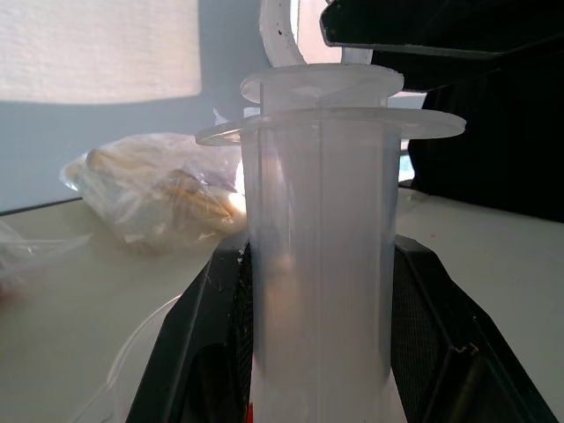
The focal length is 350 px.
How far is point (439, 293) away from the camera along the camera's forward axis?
0.065 meters

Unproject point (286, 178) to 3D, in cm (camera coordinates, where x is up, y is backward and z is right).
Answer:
(0.7, -7.1, 0.1)

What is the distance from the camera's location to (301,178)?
0.230ft

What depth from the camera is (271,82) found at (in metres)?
0.076

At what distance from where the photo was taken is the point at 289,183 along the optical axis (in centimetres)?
7.1

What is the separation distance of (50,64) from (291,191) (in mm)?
635

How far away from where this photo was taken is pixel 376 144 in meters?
0.070

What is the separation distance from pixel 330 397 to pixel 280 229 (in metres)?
0.041

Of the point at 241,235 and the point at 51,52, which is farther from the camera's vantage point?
the point at 51,52

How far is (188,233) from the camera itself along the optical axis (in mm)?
406

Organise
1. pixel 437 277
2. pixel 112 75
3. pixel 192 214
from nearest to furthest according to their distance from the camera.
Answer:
1. pixel 437 277
2. pixel 192 214
3. pixel 112 75

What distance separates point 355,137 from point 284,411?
65 mm

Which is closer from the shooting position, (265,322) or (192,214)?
(265,322)

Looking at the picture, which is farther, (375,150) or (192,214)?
(192,214)

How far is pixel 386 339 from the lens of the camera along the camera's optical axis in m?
0.080

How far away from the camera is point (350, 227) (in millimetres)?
72

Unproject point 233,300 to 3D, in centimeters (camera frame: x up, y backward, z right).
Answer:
(-1.6, -6.5, -0.9)

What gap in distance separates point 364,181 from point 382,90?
0.022m

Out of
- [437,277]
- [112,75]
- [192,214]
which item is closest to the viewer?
[437,277]

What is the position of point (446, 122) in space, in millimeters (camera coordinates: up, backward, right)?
(19, -73, 35)

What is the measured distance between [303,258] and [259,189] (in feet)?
0.058

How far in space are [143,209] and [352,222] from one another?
1.146ft

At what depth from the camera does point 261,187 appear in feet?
0.249
